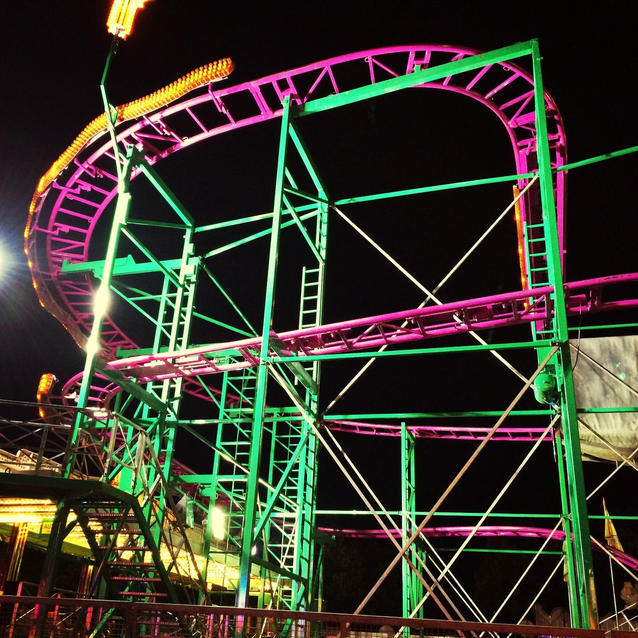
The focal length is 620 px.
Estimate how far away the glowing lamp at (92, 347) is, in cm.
1105.5
